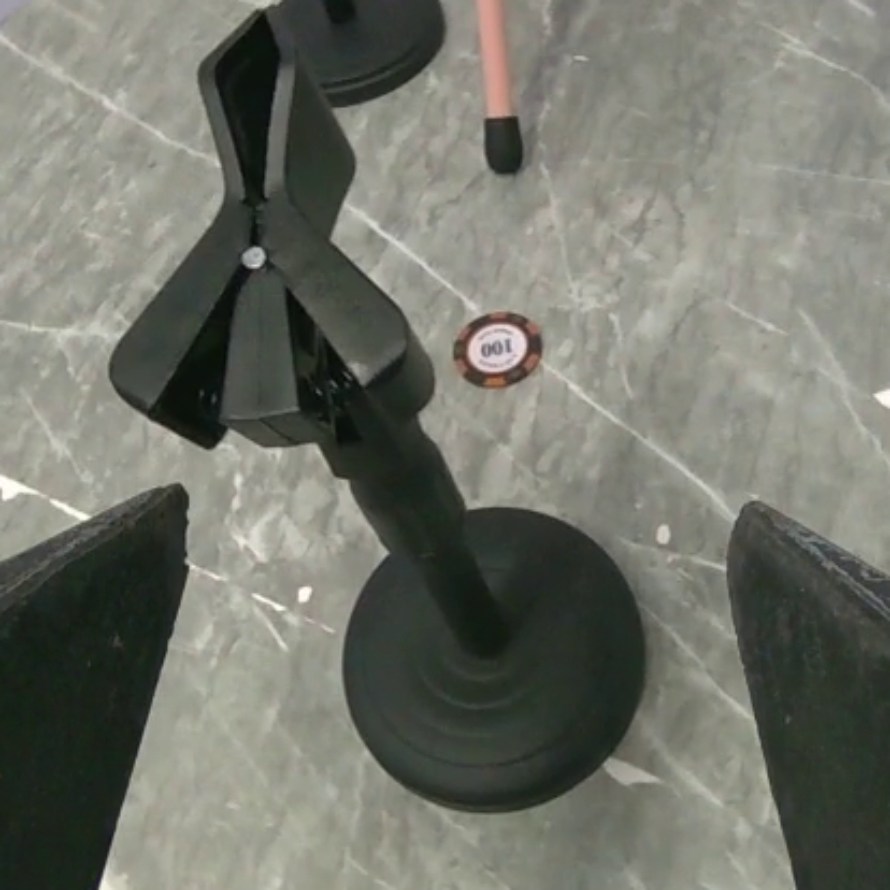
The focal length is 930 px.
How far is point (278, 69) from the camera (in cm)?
17.0
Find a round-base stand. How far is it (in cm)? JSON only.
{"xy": [486, 729], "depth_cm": 31.1}
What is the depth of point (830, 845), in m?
0.105
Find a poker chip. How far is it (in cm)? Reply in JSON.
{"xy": [499, 349], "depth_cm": 41.4}
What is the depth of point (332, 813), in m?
0.321
